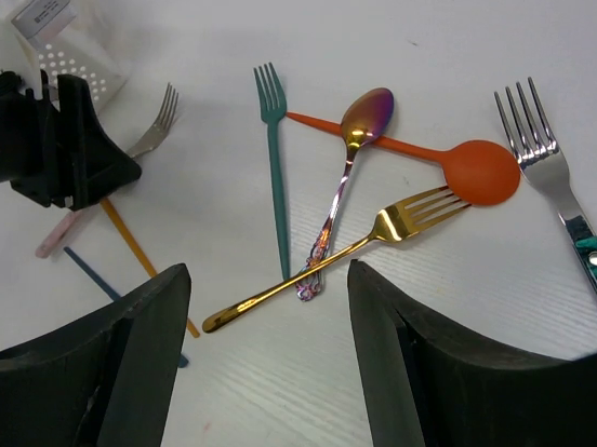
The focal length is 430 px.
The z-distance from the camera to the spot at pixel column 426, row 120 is 294 mm.
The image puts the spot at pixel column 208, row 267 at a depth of 338 mm.
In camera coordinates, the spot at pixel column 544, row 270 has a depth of 246 mm.
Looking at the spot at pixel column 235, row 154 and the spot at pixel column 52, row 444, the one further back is the spot at pixel column 235, row 154.
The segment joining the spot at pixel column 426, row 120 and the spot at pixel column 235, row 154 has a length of 153 mm.
